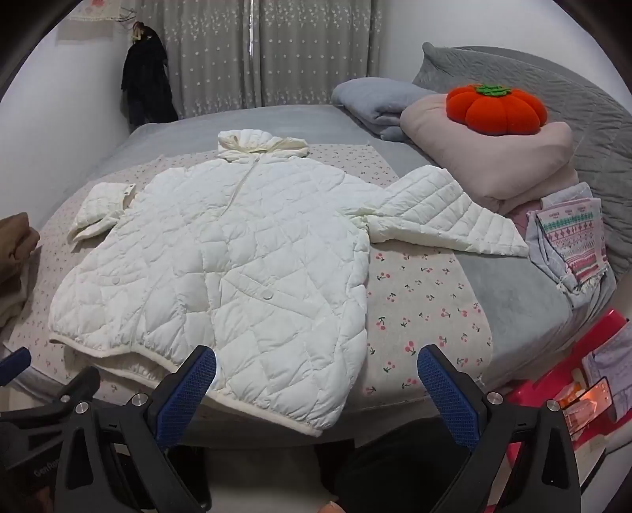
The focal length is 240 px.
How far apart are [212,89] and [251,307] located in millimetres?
2382

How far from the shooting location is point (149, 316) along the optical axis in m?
0.192

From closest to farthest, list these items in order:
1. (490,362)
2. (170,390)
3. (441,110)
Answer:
(170,390), (490,362), (441,110)

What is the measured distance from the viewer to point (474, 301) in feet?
0.971

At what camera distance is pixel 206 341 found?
204 millimetres

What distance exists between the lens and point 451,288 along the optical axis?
12.20 inches

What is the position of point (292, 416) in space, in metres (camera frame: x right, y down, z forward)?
(-0.018, 0.112, 0.168)

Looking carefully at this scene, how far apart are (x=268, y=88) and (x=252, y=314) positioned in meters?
2.320

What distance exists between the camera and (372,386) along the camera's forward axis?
9.06 inches

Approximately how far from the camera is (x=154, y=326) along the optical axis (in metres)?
0.187

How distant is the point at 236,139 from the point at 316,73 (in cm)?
182.3

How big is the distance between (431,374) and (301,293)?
0.181 meters

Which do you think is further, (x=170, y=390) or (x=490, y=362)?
(x=490, y=362)

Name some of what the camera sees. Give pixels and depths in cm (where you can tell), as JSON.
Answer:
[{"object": "pink folded blanket", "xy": [502, 158], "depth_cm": 40.5}, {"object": "hood", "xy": [257, 146], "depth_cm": 59.2}, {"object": "orange pumpkin cushion", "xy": [494, 109]}, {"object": "grey blanket", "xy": [375, 103], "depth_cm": 74.4}, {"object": "red bin", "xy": [552, 377]}]

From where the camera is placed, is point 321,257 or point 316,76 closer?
point 321,257

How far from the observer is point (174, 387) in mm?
72

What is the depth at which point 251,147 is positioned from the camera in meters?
0.590

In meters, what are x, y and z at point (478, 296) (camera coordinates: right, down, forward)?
(0.243, 0.035, 0.304)
